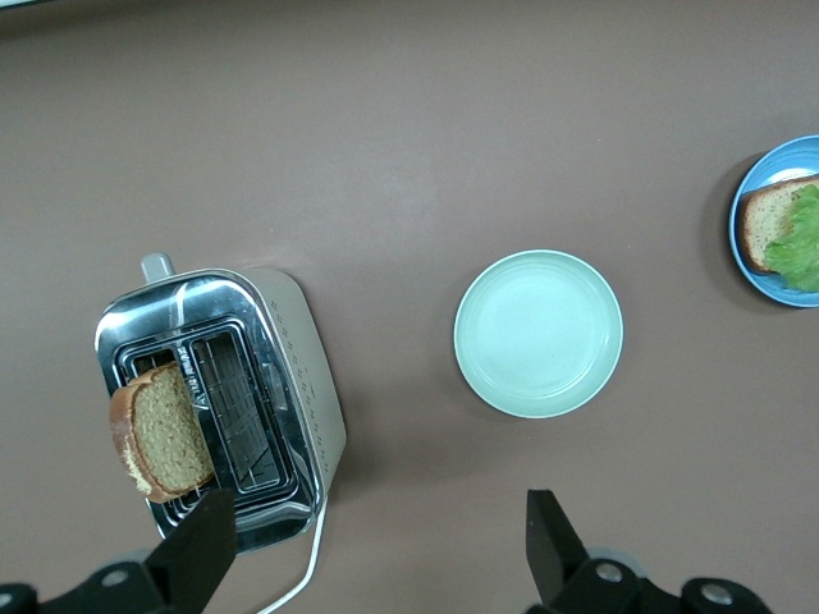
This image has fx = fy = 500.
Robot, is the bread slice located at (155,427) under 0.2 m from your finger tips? No
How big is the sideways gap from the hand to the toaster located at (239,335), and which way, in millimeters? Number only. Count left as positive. +135
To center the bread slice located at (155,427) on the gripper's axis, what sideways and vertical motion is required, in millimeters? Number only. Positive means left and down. +197, +50
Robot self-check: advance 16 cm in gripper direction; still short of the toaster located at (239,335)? Yes
